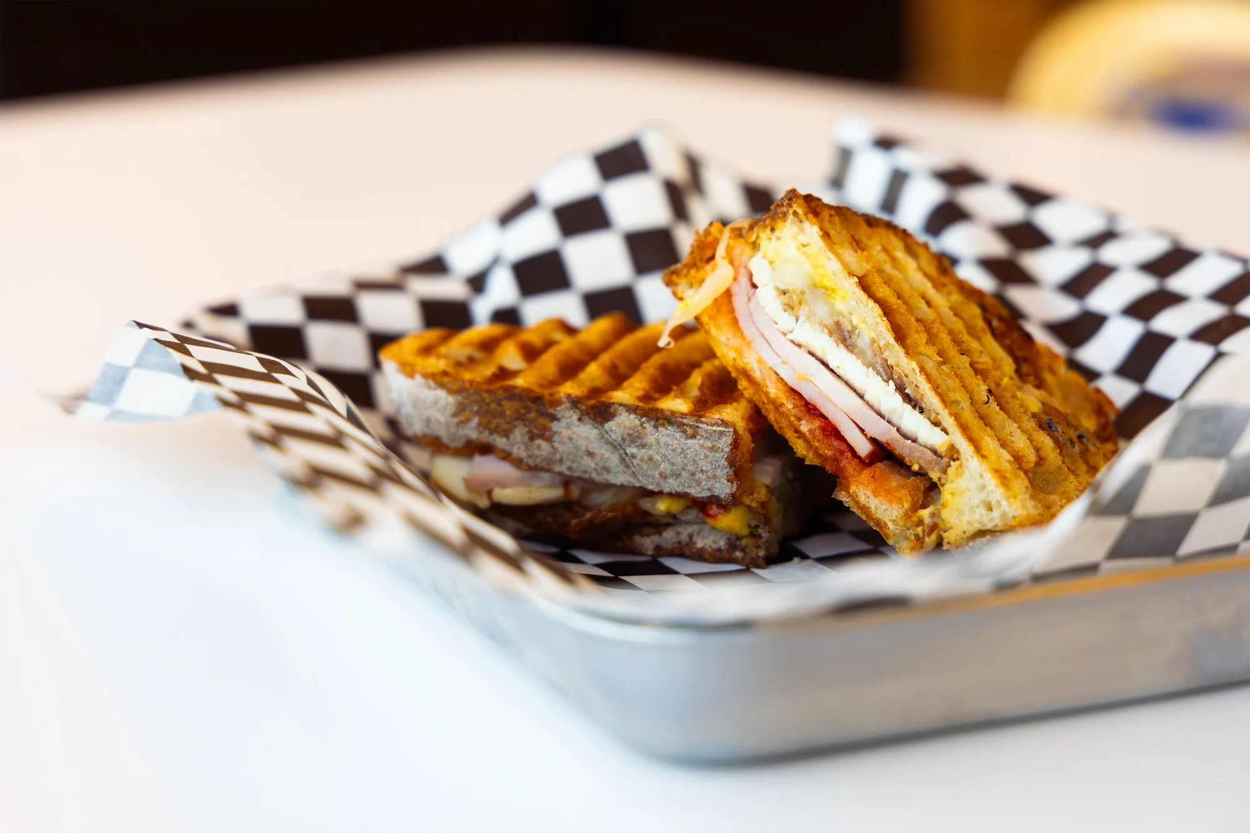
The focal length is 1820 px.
Tell me how far into the scene the sliced ham seen at 827,387 sits, measured from the camera.
(A) 74 inches
(B) 37 inches
(C) 18 inches
(D) 149 inches
Answer:
(C) 18 inches
Camera distance of the grilled sandwich half seen at 892,374?
(A) 18 inches
(B) 11 inches
(C) 30 inches
(D) 7 inches
Answer:
(A) 18 inches
